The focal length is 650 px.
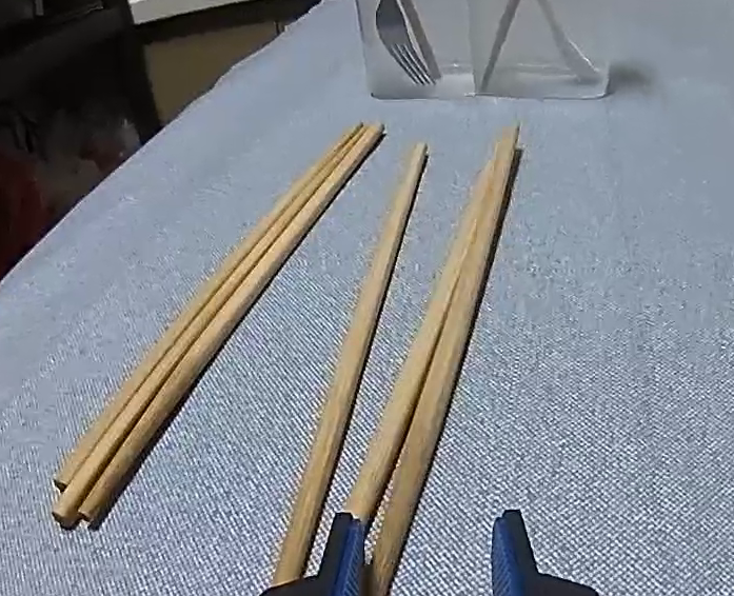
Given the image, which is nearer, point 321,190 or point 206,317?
point 206,317

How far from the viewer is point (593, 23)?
0.327 metres

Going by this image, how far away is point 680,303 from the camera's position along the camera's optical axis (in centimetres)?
18.1

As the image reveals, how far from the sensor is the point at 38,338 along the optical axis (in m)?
0.221

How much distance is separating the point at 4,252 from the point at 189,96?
0.355 m

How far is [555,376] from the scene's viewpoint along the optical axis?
0.165m

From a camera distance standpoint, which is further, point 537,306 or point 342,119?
point 342,119

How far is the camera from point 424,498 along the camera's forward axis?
0.456 feet

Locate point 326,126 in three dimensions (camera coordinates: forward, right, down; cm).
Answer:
(34.6, -2.3, -9.4)

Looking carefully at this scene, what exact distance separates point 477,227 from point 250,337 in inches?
3.52

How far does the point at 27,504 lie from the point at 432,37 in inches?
12.33

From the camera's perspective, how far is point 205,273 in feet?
0.772

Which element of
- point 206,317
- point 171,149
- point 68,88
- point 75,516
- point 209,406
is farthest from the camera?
point 68,88

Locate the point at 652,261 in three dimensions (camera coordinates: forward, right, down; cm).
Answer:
(20.1, 9.5, -1.4)

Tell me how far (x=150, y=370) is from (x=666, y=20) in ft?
1.685

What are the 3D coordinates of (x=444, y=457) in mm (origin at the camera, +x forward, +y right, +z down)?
(149, 18, 37)

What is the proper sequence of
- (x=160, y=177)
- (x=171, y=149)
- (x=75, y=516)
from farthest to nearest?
(x=171, y=149) → (x=160, y=177) → (x=75, y=516)

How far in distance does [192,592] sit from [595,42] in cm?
33.8

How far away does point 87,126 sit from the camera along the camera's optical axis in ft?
3.058

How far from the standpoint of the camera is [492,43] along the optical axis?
34.7 cm

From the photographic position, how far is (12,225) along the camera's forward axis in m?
0.722

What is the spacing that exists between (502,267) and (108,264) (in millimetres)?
160
